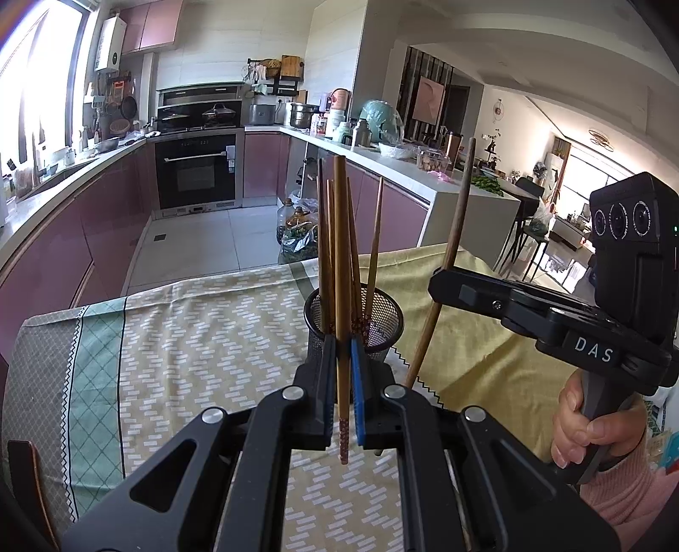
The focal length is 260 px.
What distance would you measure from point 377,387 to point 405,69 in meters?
4.113

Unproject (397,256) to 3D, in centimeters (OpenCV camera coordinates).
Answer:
(11.6, -3.7, 52.4)

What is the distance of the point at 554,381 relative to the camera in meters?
0.290

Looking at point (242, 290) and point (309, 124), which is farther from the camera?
point (309, 124)

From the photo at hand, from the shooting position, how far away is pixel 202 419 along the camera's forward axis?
6.3 centimetres

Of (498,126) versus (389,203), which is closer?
(389,203)

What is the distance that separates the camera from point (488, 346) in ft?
1.137

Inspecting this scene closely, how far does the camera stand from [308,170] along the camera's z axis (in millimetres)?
1764

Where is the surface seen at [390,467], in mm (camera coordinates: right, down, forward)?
(48, 187, 200)

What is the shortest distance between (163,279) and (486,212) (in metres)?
1.822

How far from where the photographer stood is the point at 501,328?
38.3cm

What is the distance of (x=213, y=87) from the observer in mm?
1913

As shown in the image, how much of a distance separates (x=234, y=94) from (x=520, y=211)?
3.049m

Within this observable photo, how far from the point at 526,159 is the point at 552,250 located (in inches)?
109.19

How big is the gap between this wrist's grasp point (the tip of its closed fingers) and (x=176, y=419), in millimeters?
214

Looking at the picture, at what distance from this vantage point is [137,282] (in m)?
1.336

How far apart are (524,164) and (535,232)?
4306 millimetres

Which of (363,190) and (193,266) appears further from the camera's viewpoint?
(193,266)

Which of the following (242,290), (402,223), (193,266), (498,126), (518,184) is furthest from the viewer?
(498,126)

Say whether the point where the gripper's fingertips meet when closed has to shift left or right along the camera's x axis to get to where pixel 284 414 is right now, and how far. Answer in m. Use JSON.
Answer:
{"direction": "left", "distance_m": 0.017}

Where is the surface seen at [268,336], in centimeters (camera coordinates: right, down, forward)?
(-9.1, 7.8, 31.6)

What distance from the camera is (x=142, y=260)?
1.519 metres

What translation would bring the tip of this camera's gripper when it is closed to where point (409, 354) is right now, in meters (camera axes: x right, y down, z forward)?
(0.090, 0.070, 0.195)

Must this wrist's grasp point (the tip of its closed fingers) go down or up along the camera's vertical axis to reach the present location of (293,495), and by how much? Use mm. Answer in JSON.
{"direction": "down", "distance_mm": 160}

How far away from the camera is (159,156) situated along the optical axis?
5.617 feet

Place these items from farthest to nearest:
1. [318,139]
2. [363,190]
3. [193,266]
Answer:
[193,266] > [318,139] > [363,190]

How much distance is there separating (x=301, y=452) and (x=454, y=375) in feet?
0.692
